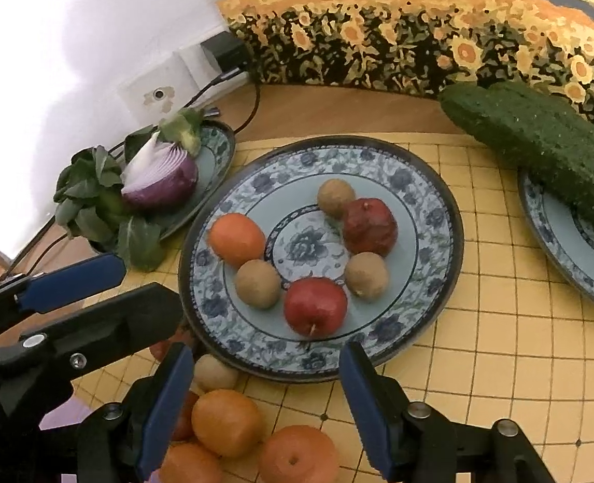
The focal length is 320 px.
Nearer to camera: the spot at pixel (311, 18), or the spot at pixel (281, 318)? the spot at pixel (281, 318)
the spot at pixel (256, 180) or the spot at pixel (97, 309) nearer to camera the spot at pixel (97, 309)
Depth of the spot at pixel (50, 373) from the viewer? 5.8 cm
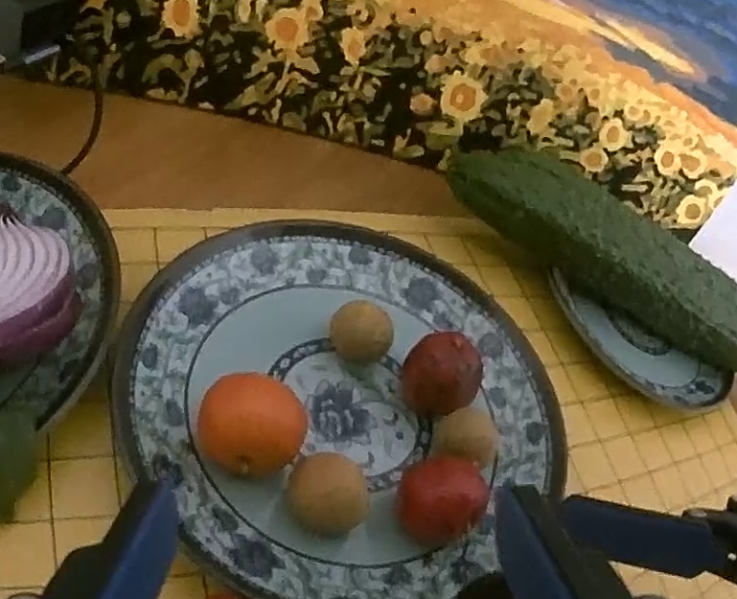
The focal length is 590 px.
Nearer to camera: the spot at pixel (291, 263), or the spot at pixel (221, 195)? the spot at pixel (291, 263)
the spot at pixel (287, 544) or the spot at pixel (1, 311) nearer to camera the spot at pixel (1, 311)
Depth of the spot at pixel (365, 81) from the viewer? 33.5 cm
